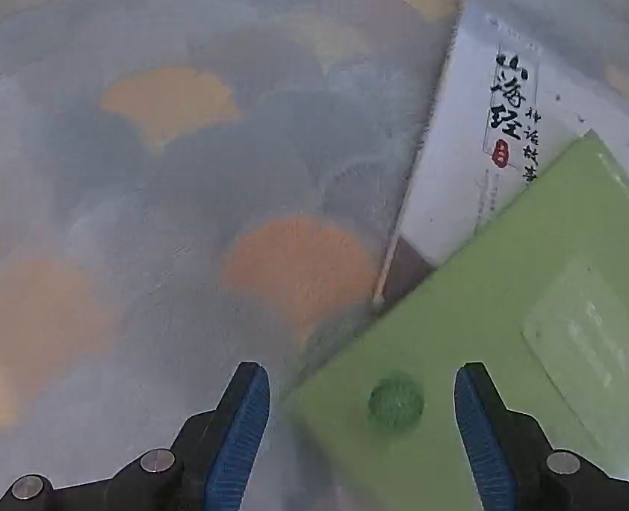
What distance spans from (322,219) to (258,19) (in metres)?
0.094

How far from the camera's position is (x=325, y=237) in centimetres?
15.0

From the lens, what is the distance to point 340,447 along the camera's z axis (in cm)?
13.0

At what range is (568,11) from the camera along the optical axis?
26.2cm

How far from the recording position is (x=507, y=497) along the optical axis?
0.235ft

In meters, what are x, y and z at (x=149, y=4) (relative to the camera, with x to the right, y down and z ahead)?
(-0.072, -0.104, 0.164)

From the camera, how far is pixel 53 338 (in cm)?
11.6

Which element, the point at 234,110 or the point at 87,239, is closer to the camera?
the point at 87,239

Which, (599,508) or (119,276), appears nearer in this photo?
(599,508)

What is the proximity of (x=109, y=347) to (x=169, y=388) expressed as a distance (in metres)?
0.021

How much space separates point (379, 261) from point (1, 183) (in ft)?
0.432

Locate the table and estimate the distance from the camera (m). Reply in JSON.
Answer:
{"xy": [81, 176], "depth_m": 0.134}

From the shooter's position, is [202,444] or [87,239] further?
[87,239]

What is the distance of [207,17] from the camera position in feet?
0.554

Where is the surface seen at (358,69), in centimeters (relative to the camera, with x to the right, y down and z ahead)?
(1.7, -7.7, 17.9)

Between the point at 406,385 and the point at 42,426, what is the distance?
113 mm

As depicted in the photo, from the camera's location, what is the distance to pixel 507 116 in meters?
0.191

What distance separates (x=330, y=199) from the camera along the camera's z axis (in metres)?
0.155
